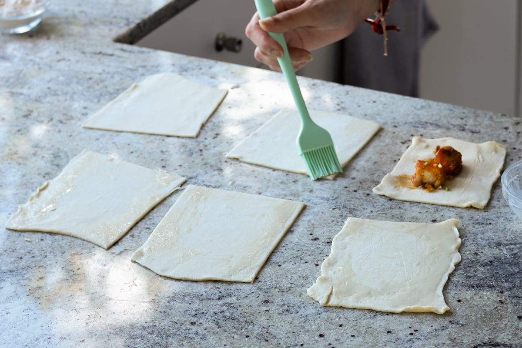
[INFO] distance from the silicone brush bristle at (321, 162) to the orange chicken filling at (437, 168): 4 inches.
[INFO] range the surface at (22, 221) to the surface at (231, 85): 11 inches.
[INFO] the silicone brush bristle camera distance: 31 inches.
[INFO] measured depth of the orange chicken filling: 29 inches.
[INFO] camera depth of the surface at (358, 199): 29 inches.
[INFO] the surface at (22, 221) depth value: 29 inches.
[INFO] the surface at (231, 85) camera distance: 36 inches.
